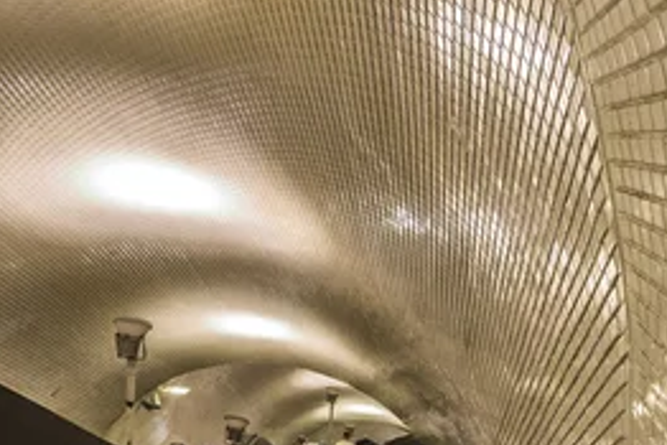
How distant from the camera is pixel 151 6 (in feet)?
15.8

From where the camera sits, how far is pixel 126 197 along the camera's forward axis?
25.0ft

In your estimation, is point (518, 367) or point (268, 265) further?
point (268, 265)

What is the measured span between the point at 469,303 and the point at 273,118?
5.25 feet

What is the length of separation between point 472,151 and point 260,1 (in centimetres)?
136

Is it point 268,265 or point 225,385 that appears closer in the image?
point 268,265

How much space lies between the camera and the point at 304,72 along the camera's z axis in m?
4.85

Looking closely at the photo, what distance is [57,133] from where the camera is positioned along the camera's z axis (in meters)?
6.38

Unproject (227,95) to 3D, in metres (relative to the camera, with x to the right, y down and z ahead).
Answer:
(-0.63, -0.75, 5.58)

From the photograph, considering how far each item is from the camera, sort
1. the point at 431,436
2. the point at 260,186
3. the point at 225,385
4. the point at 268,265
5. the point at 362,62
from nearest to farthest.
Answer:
the point at 362,62
the point at 260,186
the point at 268,265
the point at 431,436
the point at 225,385

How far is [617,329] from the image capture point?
2586 millimetres

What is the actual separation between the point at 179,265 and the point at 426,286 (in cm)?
428

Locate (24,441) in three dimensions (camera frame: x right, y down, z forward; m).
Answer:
(-1.23, 0.87, 3.63)

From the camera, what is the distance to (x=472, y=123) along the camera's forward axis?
11.9ft

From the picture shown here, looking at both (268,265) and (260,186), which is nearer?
(260,186)

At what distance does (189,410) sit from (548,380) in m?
14.0

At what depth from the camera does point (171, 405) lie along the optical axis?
636 inches

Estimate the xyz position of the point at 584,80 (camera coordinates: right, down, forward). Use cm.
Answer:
(60, -34, 233)

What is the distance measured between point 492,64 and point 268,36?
1827 millimetres

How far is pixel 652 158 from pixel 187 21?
3.42 m

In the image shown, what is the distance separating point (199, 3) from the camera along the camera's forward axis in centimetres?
468

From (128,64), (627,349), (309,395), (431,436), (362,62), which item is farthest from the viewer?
(309,395)

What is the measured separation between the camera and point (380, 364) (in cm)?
1061
